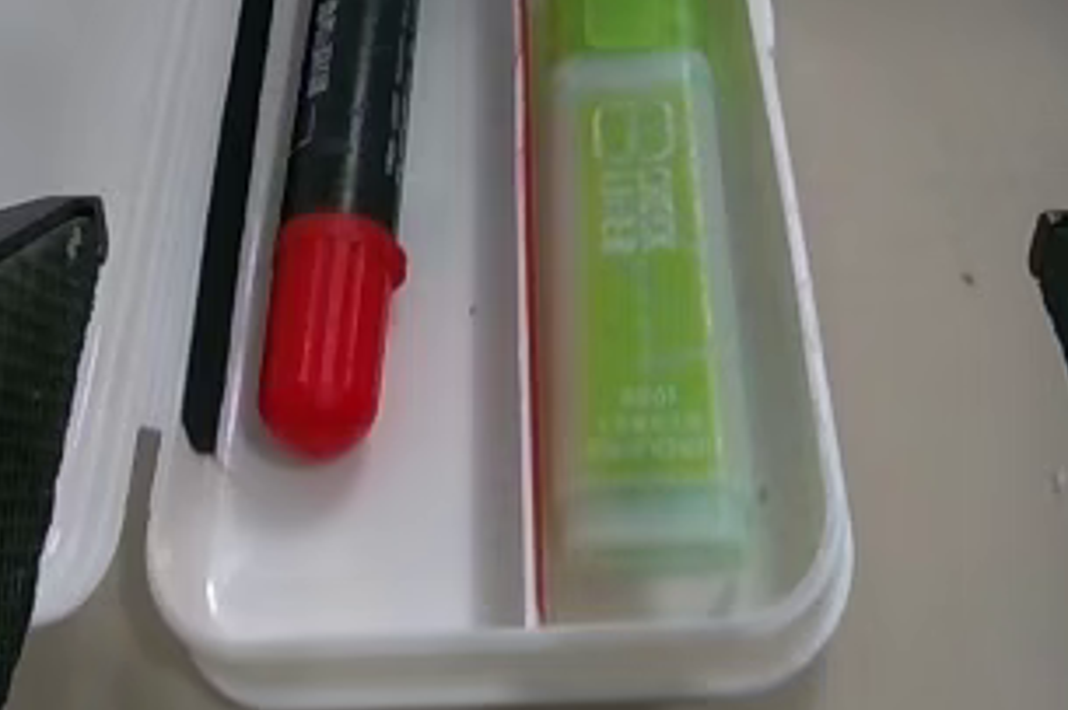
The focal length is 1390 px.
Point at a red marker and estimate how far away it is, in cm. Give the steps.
Position in the image: (337, 264)
Opposite edges: (295, 132), (402, 144)
Size in pixels = √((402 − 295)² + (144 − 132)²) = 108 px
True size ≈ 1.6 cm
Depth = focal length × true size / size in pixels = 1390 × 1.6 / 108 = 20.6 cm
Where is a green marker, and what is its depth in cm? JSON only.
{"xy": [649, 487], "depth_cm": 17.1}
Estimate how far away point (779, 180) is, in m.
0.198
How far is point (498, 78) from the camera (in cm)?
23.0
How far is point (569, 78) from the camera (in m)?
0.213
